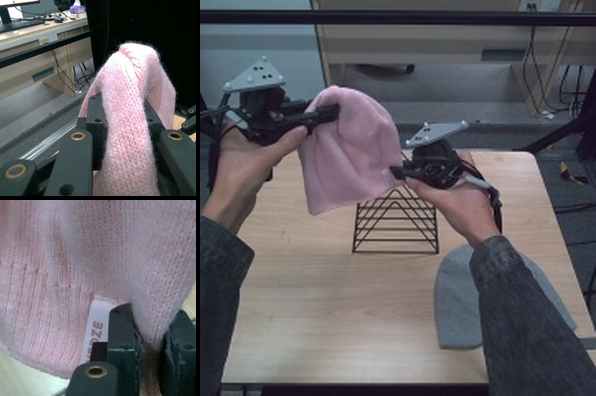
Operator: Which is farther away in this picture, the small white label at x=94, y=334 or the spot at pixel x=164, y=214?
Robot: small white label at x=94, y=334
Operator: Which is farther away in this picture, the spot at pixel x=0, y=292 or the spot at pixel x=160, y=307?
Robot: spot at pixel x=0, y=292
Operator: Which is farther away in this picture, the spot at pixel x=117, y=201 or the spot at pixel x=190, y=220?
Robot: spot at pixel x=117, y=201
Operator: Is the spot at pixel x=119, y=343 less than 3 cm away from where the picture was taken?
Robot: No
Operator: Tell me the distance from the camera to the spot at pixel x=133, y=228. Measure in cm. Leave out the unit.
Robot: 9.4
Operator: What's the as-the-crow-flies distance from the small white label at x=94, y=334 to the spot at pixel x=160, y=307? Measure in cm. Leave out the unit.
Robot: 5.7
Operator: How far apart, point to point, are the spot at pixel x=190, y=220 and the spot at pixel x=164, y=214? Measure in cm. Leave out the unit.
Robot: 0.7
